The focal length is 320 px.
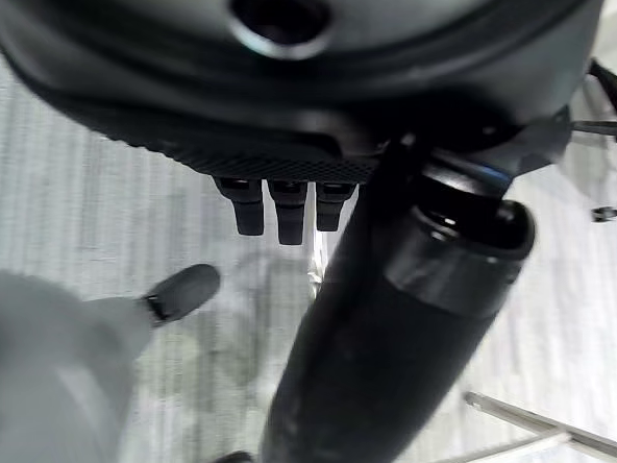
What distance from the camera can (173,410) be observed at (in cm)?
57.0

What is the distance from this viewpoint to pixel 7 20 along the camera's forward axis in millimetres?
50

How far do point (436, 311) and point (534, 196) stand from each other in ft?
3.249

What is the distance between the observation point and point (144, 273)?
0.587m

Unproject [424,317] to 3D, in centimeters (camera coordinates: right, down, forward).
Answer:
(2.6, 1.9, 6.8)

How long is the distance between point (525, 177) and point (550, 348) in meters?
0.469

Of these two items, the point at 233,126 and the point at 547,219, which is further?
the point at 547,219

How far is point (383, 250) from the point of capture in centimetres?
6.8

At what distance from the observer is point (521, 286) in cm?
79.5

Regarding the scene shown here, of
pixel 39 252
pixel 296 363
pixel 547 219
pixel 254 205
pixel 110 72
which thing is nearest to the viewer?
pixel 110 72

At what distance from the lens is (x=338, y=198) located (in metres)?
0.140

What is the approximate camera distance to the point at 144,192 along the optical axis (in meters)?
0.605

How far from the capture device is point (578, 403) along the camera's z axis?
78.6 centimetres

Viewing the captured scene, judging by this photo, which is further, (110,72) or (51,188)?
(51,188)

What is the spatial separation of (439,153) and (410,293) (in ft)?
0.098

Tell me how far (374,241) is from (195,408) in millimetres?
638

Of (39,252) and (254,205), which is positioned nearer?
(254,205)

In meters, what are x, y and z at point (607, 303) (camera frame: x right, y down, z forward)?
(0.875, 0.212, 0.855)

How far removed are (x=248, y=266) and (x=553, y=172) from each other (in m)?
0.901

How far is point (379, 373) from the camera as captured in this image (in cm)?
7.7

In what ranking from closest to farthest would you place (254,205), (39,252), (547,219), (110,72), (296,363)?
1. (110,72)
2. (296,363)
3. (254,205)
4. (39,252)
5. (547,219)

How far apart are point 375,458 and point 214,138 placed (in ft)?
0.306

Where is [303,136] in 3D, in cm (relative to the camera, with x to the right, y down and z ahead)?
(-0.1, -1.9, 6.4)
